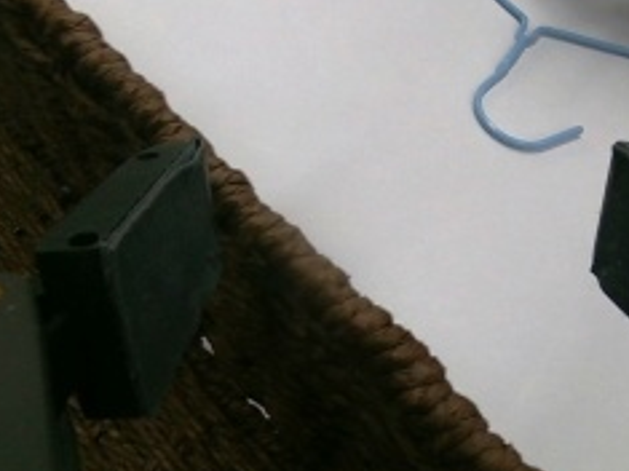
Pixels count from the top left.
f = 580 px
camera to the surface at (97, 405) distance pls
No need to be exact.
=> about 8 cm
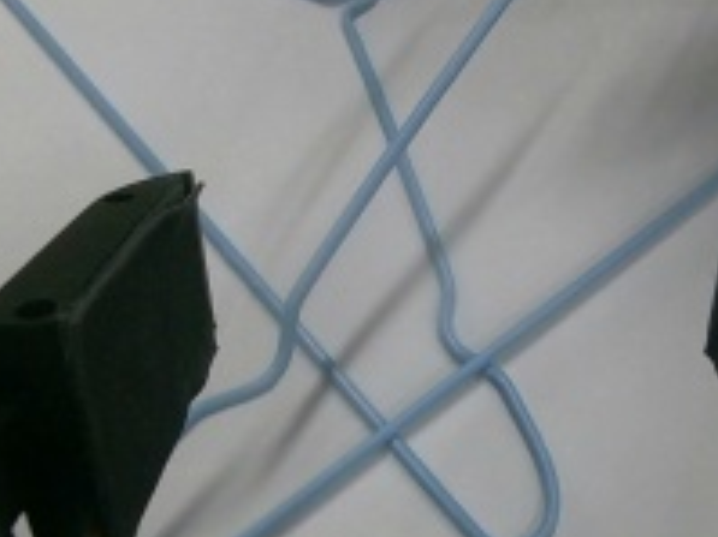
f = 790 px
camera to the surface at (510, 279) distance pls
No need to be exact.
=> about 26 cm
